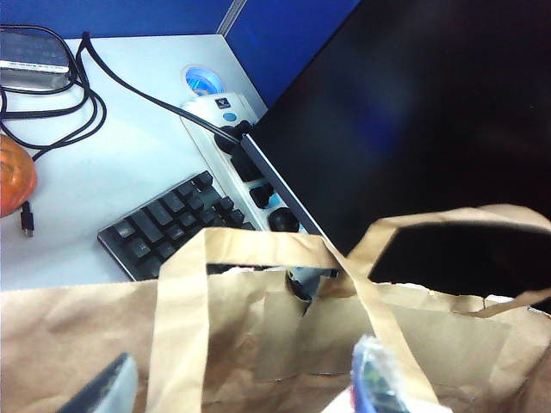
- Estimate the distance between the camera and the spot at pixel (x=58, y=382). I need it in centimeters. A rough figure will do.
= 16
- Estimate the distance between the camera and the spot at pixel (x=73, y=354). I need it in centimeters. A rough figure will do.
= 16
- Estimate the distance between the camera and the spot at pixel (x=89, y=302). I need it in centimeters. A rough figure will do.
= 16
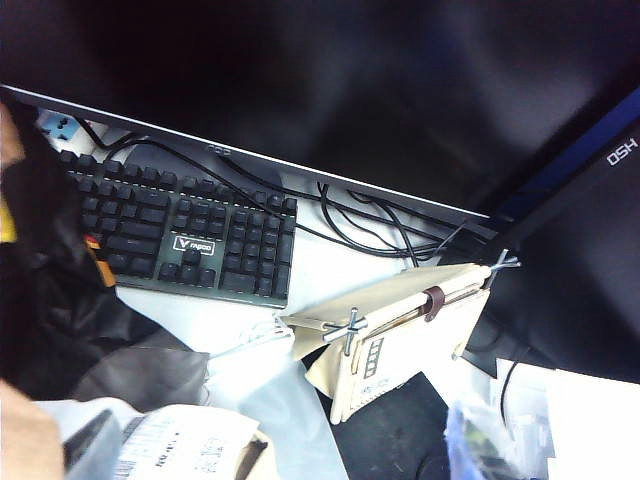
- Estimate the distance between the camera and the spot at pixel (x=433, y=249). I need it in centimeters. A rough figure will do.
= 65
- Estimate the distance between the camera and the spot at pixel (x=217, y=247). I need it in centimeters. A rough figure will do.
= 51
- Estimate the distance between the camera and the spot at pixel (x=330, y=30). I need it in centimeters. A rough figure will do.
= 34
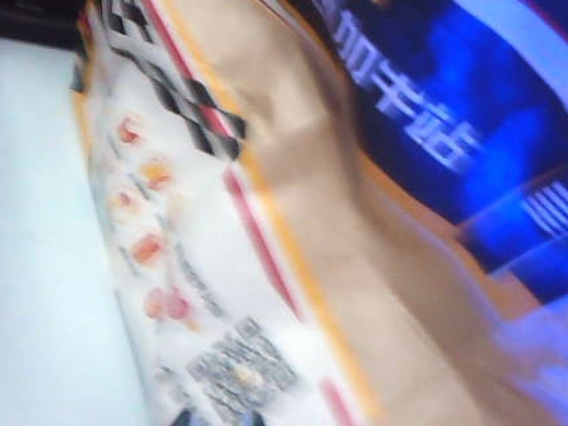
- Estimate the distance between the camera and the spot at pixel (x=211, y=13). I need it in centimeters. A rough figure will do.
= 24
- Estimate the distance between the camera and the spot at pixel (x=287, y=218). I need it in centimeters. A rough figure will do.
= 24
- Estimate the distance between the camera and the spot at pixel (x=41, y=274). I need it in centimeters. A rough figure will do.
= 27
